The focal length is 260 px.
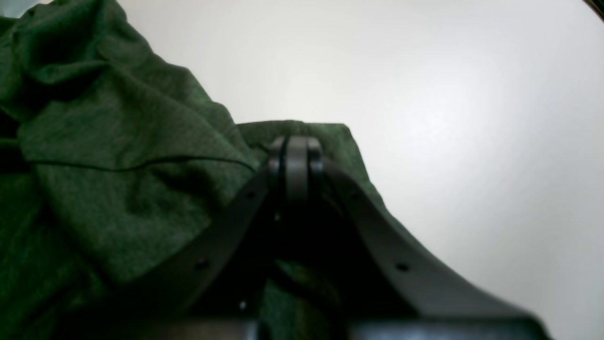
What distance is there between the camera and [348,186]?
3.54 inches

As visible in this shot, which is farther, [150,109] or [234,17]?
[234,17]

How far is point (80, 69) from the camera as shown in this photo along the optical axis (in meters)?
0.138

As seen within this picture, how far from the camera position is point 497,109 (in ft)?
0.523

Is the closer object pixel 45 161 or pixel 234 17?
pixel 45 161

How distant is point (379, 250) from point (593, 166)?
0.172 metres

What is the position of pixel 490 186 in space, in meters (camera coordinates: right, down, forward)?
(0.104, 0.009, 0.143)

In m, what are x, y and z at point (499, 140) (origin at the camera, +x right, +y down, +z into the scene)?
(0.116, -0.018, 0.152)

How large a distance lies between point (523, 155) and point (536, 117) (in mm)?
29

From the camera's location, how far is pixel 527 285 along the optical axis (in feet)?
0.417

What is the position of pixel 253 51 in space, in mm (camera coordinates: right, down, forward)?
(-34, -81, 176)

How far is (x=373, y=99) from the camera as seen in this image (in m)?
0.163

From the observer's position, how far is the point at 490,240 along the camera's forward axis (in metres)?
0.134

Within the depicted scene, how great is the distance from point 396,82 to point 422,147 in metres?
0.046

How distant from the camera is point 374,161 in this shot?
15.0cm

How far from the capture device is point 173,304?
4.6 centimetres

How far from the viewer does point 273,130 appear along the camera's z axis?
0.447ft

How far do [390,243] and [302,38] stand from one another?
0.525ft

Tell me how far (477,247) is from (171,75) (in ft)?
0.628
